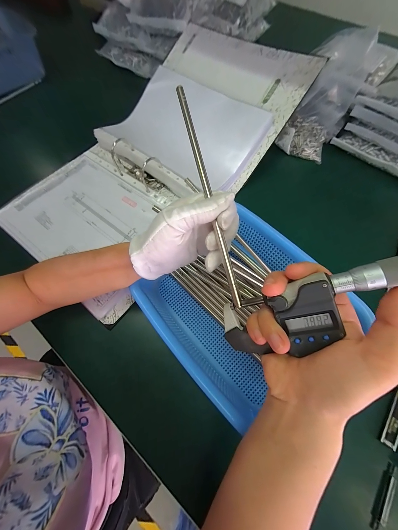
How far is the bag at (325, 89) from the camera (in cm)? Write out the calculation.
Endpoints: (355, 27), (301, 158)
Real span ≈ 28.1 cm
Apparent span = √((355 - 301)² + (158 - 27)²) = 142 px
Focal length ≈ 200 px
Distance = focal length · real span / apparent span = 200 · 28.1 / 142 = 39.6 cm
